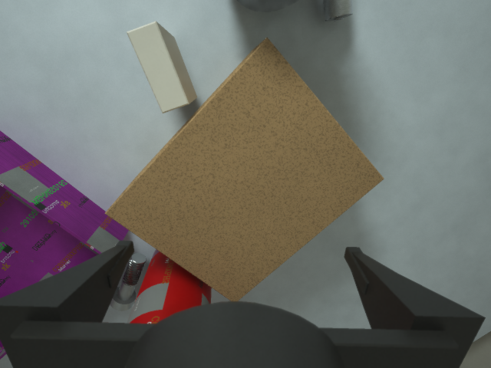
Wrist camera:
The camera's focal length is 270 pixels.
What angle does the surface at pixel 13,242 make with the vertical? 90 degrees.
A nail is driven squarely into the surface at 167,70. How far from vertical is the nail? 0 degrees.
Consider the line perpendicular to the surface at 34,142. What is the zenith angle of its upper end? 0 degrees.
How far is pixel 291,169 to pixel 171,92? 9.2cm.
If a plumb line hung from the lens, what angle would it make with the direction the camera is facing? 22 degrees.
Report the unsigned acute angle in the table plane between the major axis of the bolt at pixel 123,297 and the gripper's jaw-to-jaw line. 67 degrees.
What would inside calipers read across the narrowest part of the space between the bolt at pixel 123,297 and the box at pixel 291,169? 6.1cm.
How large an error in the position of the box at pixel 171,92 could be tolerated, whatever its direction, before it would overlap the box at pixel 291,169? 0.7cm.
